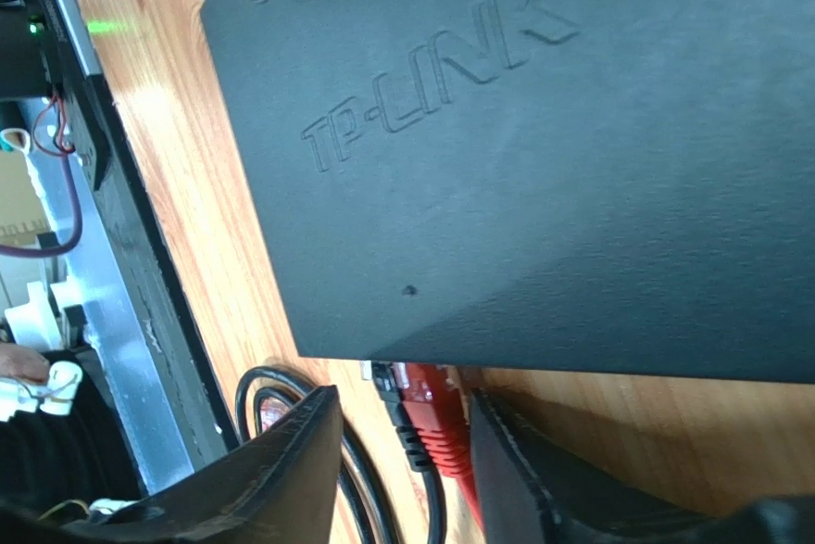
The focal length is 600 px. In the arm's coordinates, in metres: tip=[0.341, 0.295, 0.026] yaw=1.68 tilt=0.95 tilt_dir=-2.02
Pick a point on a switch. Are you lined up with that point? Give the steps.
Switch: pixel (665, 181)
Spot straight below the gripper: (411, 400)
Error right in the picture ≈ 0.065 m
Error up in the picture ≈ 0.064 m
Picture right, in the arm's axes = (cos(yaw), sin(yaw)) = (cos(1.68), sin(1.68)) = (-0.109, 0.994)
Picture up, in the arm's axes = (-sin(yaw), cos(yaw)) = (-0.994, -0.109)
Move = error right × picture right + error up × picture up = 0.065 × (-0.109, 0.994) + 0.064 × (-0.994, -0.109) = (-0.071, 0.058) m
Target = tip + move = (0.341, 0.295) + (-0.071, 0.058) = (0.270, 0.353) m
Distance to move = √((-0.071)² + 0.058²) = 0.092 m
Lined up (within 0.02 m)? 0.092 ≥ 0.02, so no
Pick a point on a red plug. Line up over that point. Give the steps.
Red plug: pixel (443, 417)
Spot straight below the gripper: (411, 400)
Error right in the picture ≈ 0.011 m
Error up in the picture ≈ -0.001 m
Picture right, in the arm's axes = (cos(yaw), sin(yaw)) = (cos(1.68), sin(1.68)) = (-0.109, 0.994)
Picture up, in the arm's axes = (-sin(yaw), cos(yaw)) = (-0.994, -0.109)
Move = error right × picture right + error up × picture up = 0.011 × (-0.109, 0.994) + (-0.001) × (-0.994, -0.109) = (0.000, 0.011) m
Target = tip + move = (0.341, 0.295) + (0.000, 0.011) = (0.341, 0.306) m
Distance to move = √(0.000² + 0.011²) = 0.011 m
Lined up to begin with (within 0.02 m)? 0.011 < 0.02, so yes
